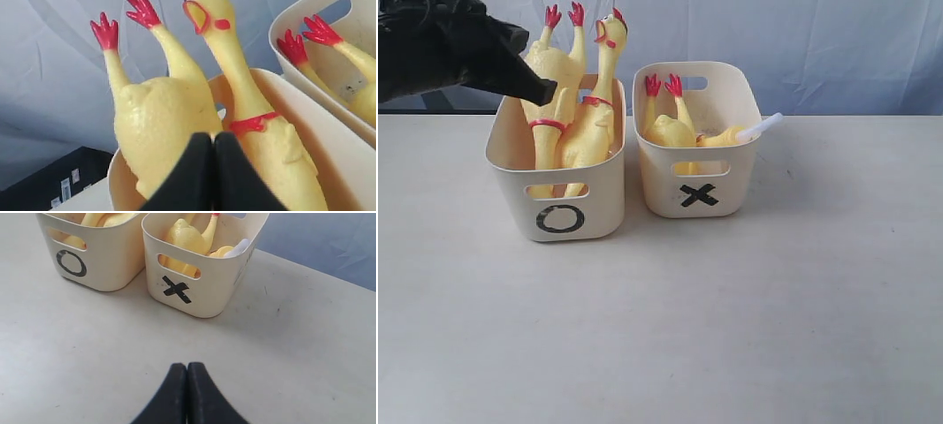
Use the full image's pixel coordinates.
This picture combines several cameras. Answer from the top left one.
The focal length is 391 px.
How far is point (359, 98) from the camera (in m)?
0.35
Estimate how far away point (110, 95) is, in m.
0.66
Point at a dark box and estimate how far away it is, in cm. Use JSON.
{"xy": [28, 201], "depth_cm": 84.2}
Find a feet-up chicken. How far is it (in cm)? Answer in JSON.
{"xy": [165, 116], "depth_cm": 29.2}
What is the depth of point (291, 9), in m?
0.43
